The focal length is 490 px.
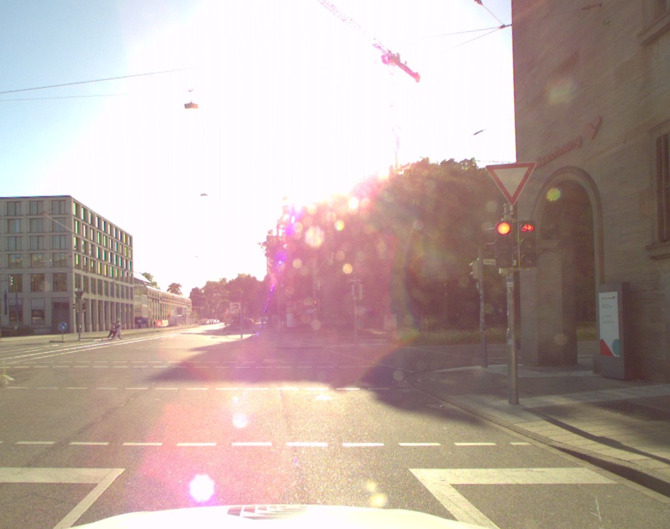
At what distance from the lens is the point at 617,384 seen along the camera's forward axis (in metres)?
10.1

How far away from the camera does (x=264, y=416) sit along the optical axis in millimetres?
7757

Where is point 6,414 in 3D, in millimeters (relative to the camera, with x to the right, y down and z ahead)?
(-5497, 2443, 7274)

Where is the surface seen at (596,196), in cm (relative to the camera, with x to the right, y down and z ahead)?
(563, -141, 1223)

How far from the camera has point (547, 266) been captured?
14.7 meters

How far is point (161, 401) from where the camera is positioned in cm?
890

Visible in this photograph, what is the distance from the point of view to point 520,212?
15.6 metres

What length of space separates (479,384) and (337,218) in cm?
3478

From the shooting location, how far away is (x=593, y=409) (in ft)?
26.5

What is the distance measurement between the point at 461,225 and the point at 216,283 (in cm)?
4400

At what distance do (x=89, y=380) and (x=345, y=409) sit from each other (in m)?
7.40

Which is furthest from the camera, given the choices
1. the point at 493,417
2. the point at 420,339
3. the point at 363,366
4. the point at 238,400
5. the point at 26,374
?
the point at 420,339

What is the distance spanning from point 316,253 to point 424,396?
37.9m

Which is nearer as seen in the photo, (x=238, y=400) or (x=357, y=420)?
(x=357, y=420)

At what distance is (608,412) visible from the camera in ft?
25.8

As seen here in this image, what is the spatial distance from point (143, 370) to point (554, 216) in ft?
41.5

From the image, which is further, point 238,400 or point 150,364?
point 150,364

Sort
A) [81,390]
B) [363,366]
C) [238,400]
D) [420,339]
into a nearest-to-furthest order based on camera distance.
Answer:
[238,400] → [81,390] → [363,366] → [420,339]

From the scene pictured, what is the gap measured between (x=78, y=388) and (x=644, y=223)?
12335mm

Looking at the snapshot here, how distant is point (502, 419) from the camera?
7.85 m

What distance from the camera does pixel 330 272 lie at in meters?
45.2

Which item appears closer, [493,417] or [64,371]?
[493,417]

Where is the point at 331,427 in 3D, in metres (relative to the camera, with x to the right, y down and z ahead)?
(-0.09, 2.34, 7.05)
